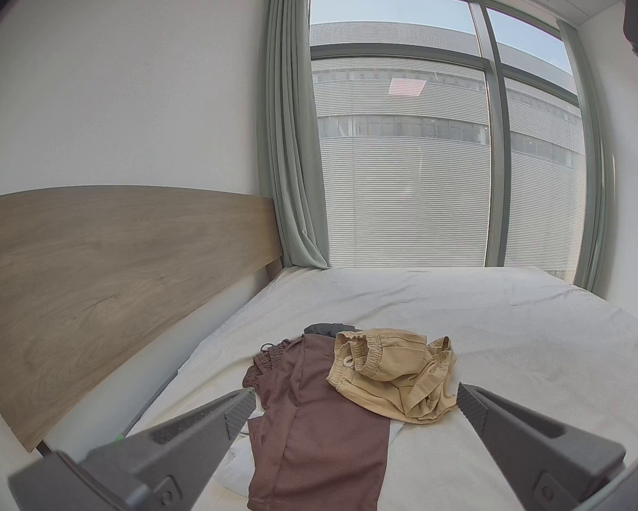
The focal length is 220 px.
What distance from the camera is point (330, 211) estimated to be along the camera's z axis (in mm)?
1564

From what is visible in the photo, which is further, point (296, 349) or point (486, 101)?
point (486, 101)

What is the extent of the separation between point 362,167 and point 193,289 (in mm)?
1308

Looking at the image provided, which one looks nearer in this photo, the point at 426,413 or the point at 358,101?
the point at 426,413

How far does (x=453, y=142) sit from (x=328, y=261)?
4.221ft

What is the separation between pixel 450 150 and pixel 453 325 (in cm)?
136.1

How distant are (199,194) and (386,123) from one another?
4.353 feet

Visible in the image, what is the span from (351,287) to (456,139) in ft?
4.494

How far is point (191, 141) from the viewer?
2.395ft

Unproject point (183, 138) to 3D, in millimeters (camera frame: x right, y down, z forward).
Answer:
(-492, -425, 685)

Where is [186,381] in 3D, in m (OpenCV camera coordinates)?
(-0.334, 0.293, 0.440)

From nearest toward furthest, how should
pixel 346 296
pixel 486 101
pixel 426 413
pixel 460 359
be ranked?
pixel 426 413 → pixel 460 359 → pixel 346 296 → pixel 486 101

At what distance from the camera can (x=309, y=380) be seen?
386 mm

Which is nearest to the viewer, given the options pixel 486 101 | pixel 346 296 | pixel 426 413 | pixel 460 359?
pixel 426 413

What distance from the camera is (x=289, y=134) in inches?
50.58

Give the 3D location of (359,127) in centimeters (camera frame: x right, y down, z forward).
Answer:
(26.3, -92.2, 143.7)

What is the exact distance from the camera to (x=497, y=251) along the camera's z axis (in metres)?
1.290

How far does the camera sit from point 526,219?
122.1cm

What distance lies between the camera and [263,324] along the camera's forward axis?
27.99 inches

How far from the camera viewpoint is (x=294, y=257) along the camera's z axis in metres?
1.430

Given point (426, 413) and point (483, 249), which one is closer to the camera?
point (426, 413)

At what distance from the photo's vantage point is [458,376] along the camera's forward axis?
392 millimetres

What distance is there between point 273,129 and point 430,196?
116.0 cm
